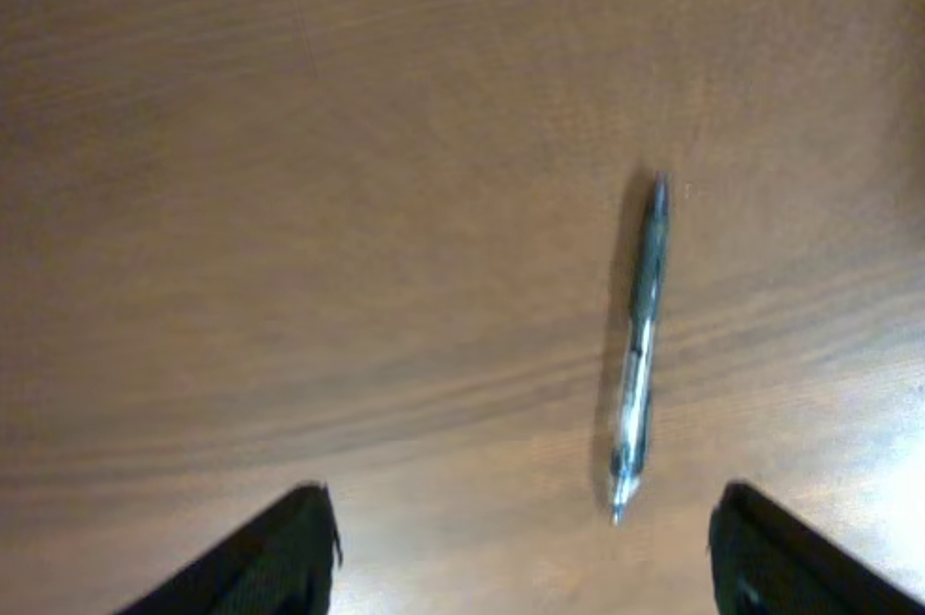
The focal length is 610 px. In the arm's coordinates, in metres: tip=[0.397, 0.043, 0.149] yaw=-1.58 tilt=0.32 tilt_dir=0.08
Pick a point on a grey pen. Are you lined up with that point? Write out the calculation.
Grey pen: at (631, 439)
Where the gripper would land: (544, 328)
Offset right in the image ≈ 0.037 m
Offset up in the image ≈ -0.047 m
Image right, in the arm's axes = (cos(yaw), sin(yaw)) = (cos(-1.58), sin(-1.58)) = (-0.009, -1.000)
Image up, in the arm's axes = (-sin(yaw), cos(yaw)) = (1.000, -0.009)
Move = offset right × image right + offset up × image up = 0.037 × (-0.009, -1.000) + (-0.047) × (1.000, -0.009) = (-0.047, -0.037) m
Target = tip + move = (0.397, 0.043) + (-0.047, -0.037) = (0.350, 0.006) m
Length of the move = √((-0.047)² + (-0.037)²) = 0.060 m
Lined up (within 0.02 m)? 0.060 ≥ 0.02, so no
